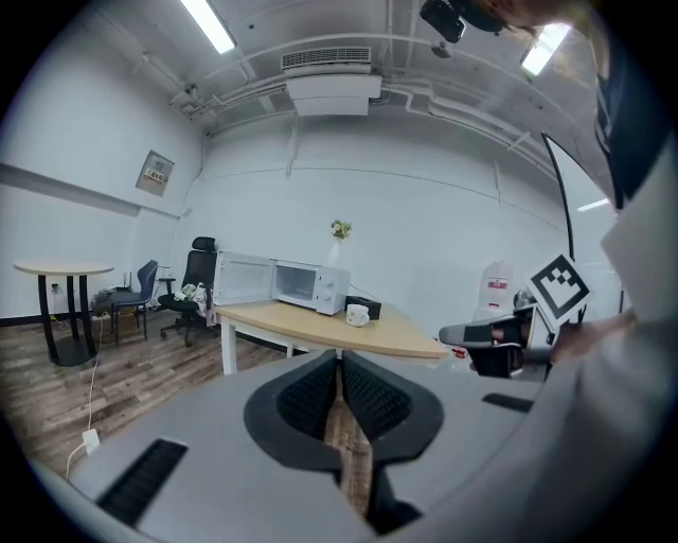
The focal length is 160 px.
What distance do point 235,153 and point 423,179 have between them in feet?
8.76

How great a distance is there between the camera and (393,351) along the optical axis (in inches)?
20.71

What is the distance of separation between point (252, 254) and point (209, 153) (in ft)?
7.39

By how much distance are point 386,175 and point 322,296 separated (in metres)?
1.57

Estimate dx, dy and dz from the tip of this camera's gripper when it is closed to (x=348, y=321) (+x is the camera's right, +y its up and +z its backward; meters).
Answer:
(0.044, -0.190, -0.632)

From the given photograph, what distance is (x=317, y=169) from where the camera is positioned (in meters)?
1.70

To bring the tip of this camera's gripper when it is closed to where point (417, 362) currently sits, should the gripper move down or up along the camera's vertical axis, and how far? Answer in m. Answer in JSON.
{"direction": "down", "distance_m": 0.290}

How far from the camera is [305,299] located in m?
0.93

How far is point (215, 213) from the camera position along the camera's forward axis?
1868 mm

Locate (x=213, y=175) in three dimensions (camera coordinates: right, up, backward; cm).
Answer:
(-194.1, 150.3, -192.2)

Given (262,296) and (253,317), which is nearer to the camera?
(253,317)

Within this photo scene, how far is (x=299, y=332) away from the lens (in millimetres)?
569

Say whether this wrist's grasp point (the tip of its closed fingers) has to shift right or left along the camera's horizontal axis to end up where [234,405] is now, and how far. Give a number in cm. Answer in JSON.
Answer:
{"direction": "left", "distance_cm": 4.6}

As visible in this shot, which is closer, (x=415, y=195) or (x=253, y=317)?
(x=253, y=317)

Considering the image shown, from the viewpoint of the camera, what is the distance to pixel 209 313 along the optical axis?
155.2 centimetres

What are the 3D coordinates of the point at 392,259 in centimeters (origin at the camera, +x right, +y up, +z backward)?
(55.7, 11.8, -155.8)

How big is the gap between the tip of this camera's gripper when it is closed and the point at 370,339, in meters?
0.53

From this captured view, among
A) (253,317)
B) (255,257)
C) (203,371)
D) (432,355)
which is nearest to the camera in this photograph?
(432,355)

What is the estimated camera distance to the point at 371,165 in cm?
162.4

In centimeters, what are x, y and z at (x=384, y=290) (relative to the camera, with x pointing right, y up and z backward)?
(46.9, -19.1, -155.8)

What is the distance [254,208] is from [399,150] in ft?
6.27

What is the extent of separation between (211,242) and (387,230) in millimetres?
2129

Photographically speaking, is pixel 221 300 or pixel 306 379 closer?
pixel 306 379

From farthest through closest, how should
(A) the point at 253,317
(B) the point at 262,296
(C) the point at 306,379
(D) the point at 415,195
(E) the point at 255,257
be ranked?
(D) the point at 415,195, (B) the point at 262,296, (E) the point at 255,257, (A) the point at 253,317, (C) the point at 306,379

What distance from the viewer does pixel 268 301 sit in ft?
3.01

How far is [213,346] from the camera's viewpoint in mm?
1413

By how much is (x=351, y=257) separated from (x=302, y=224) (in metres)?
0.64
